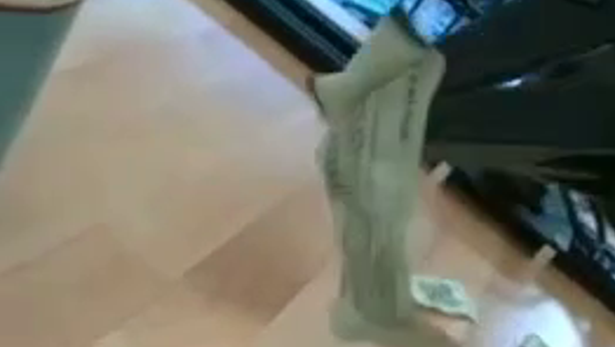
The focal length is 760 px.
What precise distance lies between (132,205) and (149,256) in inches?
1.43

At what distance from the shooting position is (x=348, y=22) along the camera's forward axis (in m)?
0.720

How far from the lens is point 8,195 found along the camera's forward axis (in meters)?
0.357

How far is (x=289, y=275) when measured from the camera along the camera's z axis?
16.63 inches

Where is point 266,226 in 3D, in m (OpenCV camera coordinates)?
(-0.024, 0.032, 0.448)

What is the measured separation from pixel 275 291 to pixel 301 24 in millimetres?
322

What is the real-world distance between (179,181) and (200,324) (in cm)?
10.7

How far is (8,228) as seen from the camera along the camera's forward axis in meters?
0.341

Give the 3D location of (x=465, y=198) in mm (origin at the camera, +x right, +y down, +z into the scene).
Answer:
(131, 21, 625)

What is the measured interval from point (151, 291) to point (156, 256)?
0.026 metres

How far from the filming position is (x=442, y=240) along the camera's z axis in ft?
1.800

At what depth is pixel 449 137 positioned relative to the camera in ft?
0.419

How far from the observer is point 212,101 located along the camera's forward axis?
0.527 meters

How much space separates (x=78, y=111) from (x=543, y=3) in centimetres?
34.9

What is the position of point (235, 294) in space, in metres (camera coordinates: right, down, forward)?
(-0.036, 0.062, 0.386)

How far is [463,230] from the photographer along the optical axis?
577 mm

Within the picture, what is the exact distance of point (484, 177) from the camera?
0.622 m

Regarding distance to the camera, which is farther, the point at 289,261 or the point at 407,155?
the point at 289,261

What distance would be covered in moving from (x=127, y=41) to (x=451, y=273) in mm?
268
